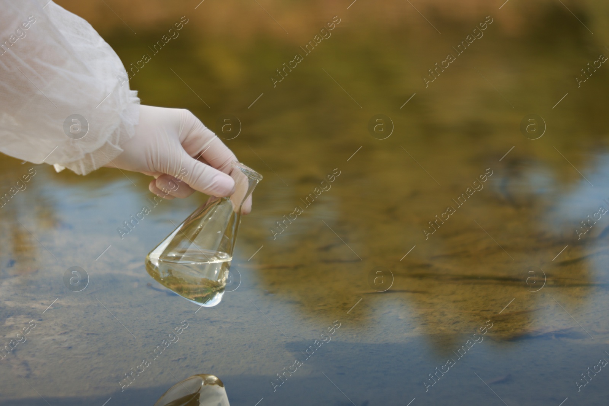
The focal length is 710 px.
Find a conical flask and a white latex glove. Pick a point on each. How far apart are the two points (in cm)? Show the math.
Conical flask: pixel (204, 244), depth ≈ 67.0 cm
White latex glove: pixel (178, 155), depth ≈ 67.8 cm
Gap in the image plane ≈ 8.9 cm
Depth gap = 67.8 - 67.0 = 0.8 cm
Straight-line distance = sqrt(gap in the image plane^2 + depth gap^2) = sqrt(8.9^2 + 0.8^2) = 8.9 cm
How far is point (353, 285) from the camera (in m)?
0.833
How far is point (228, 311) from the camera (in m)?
0.779
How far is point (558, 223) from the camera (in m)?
0.998
